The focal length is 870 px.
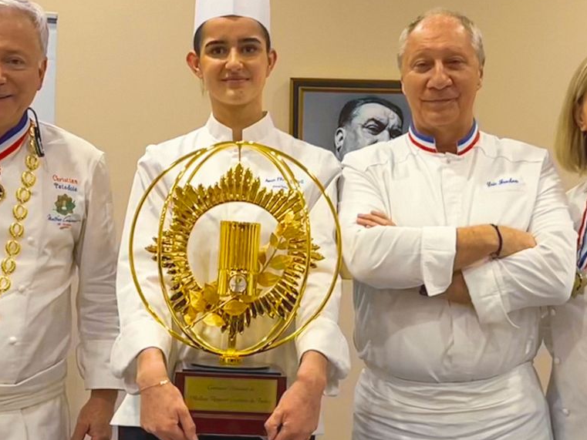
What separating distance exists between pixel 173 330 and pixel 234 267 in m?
0.18

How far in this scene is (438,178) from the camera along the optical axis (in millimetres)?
1973

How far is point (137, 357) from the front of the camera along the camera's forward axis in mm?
1633

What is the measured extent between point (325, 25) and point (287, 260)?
178 cm

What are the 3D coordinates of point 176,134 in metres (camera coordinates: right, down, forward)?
(-0.43, -0.32, 3.22)

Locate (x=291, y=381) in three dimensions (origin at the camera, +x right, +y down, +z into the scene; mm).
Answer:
(-5, 314, 1699)

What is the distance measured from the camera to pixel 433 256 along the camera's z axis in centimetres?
178

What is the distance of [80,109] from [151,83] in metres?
0.28

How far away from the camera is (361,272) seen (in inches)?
71.4

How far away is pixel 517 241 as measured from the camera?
1.84m

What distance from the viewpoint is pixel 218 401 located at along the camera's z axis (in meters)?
1.56

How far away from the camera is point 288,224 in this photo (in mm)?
1659

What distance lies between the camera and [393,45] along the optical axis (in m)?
3.26

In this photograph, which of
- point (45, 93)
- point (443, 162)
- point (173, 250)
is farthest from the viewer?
point (45, 93)

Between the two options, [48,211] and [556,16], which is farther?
[556,16]

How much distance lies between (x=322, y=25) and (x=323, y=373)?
1.91 m

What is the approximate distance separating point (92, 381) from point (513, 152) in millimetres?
1098

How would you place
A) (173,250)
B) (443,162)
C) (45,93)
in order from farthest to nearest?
(45,93), (443,162), (173,250)

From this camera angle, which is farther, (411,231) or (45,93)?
(45,93)

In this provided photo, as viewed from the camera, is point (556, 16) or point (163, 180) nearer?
point (163, 180)

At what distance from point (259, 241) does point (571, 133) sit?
93cm

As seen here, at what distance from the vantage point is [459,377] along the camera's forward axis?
1861 millimetres

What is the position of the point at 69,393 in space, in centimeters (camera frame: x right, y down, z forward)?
(-81, 62, 314)
